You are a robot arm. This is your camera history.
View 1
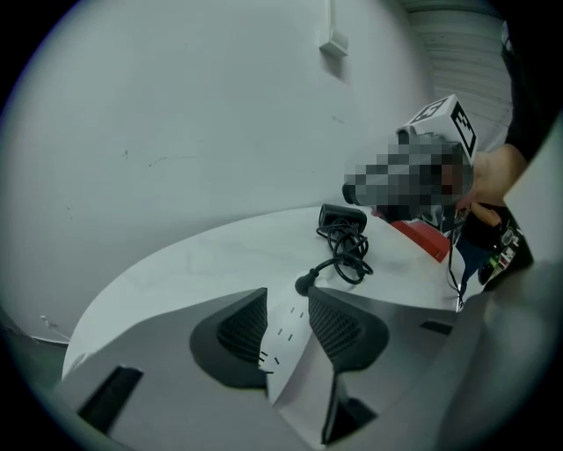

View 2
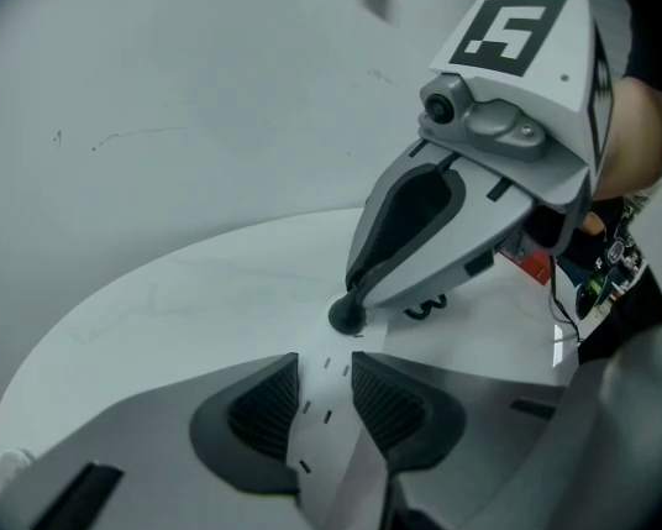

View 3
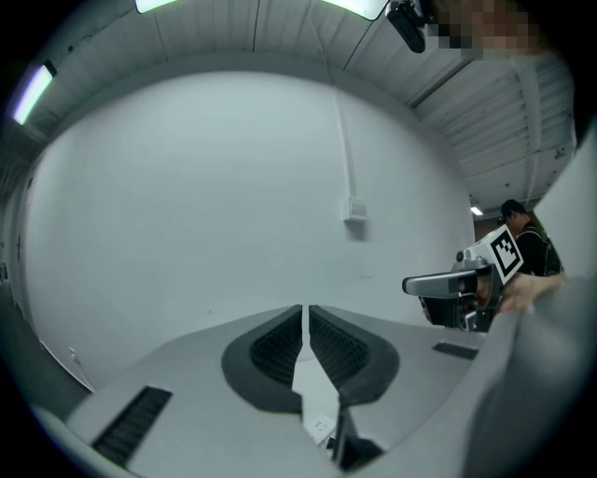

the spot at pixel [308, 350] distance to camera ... 17.6 inches.
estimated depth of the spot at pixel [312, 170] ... 20.5 inches.
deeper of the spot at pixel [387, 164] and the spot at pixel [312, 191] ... The spot at pixel [387, 164].
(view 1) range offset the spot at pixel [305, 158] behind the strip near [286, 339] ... 10.4 inches.
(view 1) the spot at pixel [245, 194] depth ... 13.8 inches.
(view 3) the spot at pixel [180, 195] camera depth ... 15.3 inches.
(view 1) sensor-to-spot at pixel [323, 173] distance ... 17.6 inches.
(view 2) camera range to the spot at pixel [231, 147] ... 9.3 inches.
